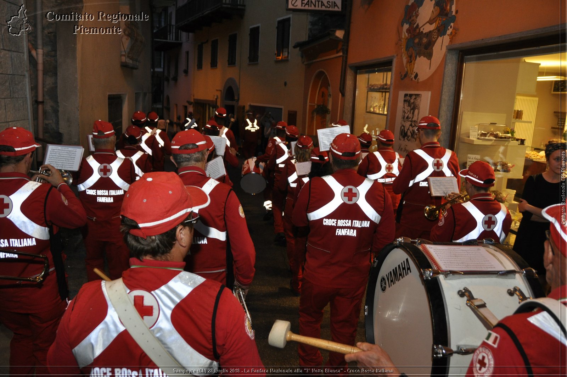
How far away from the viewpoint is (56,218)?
3385 mm

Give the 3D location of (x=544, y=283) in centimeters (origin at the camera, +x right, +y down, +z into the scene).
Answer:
(298, 108, 482)

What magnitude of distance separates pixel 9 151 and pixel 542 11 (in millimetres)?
5576

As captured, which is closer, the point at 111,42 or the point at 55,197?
the point at 55,197

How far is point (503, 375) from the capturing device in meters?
1.36

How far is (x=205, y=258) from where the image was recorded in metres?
3.50

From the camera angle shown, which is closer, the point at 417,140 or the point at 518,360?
the point at 518,360

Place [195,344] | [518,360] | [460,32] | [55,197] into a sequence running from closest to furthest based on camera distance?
1. [518,360]
2. [195,344]
3. [55,197]
4. [460,32]

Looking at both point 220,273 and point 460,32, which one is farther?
point 460,32

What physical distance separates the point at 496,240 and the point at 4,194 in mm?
4128

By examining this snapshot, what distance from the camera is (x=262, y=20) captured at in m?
20.3

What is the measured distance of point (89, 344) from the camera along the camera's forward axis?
5.48ft

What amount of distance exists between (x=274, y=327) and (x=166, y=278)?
68cm

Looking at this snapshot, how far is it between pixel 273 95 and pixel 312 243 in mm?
16065

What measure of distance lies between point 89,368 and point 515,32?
576 cm

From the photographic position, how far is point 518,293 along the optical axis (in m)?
2.22

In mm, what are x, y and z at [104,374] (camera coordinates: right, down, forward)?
(-721, 749, 1701)

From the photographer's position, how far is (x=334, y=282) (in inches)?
147

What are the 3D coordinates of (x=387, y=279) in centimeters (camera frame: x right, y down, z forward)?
(74, 65, 300)

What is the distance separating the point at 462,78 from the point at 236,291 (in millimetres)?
5321

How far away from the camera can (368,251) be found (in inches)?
151

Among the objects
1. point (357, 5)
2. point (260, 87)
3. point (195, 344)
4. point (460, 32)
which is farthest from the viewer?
point (260, 87)

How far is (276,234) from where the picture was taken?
27.1 feet
